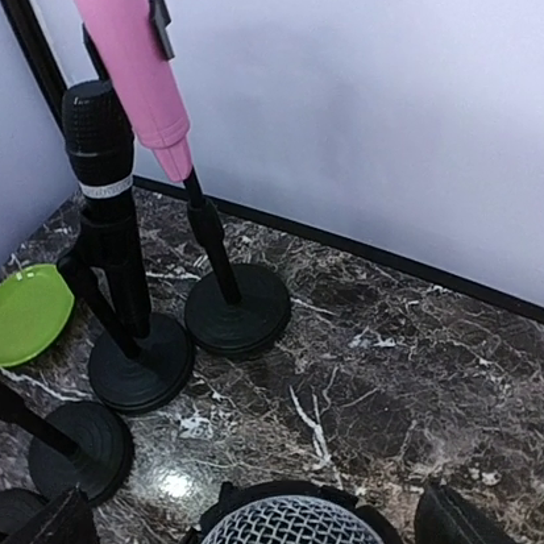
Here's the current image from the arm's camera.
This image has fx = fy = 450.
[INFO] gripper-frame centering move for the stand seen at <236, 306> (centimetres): left 2; down 12
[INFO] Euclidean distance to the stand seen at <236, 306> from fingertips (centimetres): 35
